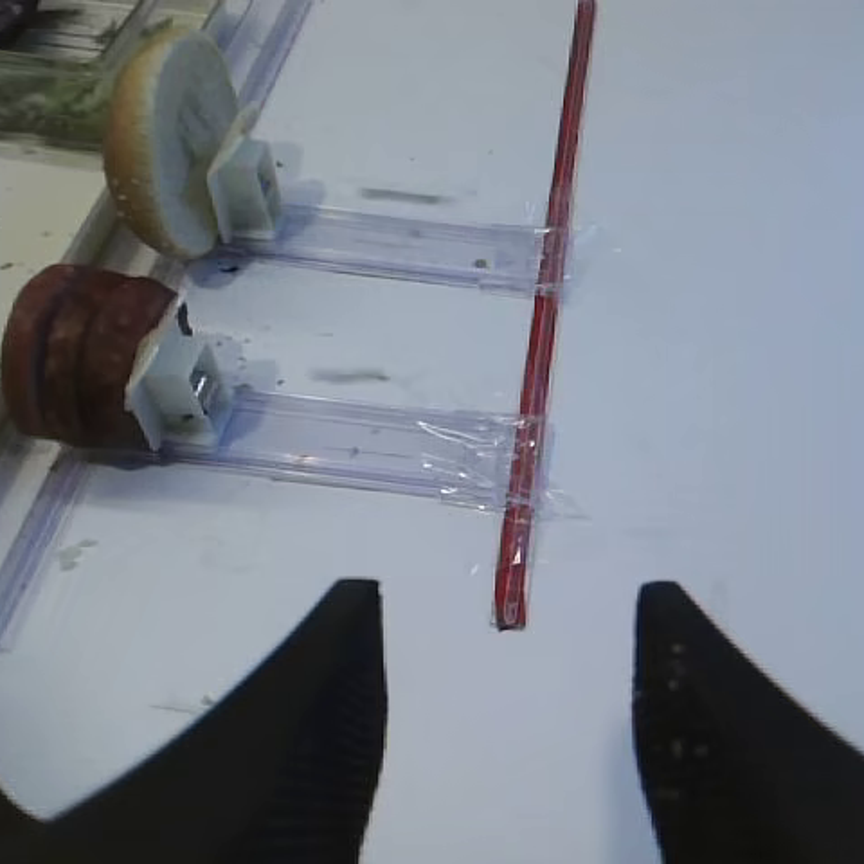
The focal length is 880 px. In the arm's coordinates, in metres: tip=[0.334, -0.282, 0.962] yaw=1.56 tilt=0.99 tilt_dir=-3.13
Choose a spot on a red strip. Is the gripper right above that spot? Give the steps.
Red strip: at (515, 544)
Spot straight below the gripper: (522, 853)
Gap right in the picture ≈ -0.002 m
Gap up in the picture ≈ 0.100 m
Picture right, in the arm's axes = (cos(yaw), sin(yaw)) = (cos(1.56), sin(1.56)) = (0.011, 1.000)
Picture up, in the arm's axes = (-sin(yaw), cos(yaw)) = (-1.000, 0.011)
Move = gap right · picture right + gap up · picture up = -0.002 · (0.011, 1.000) + 0.100 · (-1.000, 0.011) = (-0.100, -0.001) m
Goal = tip + move = (0.334, -0.282) + (-0.100, -0.001) = (0.234, -0.283) m
Distance to move = √((-0.100)² + (-0.001)²) = 0.100 m
Lined up (within 0.02 m)? 0.100 ≥ 0.02, so no
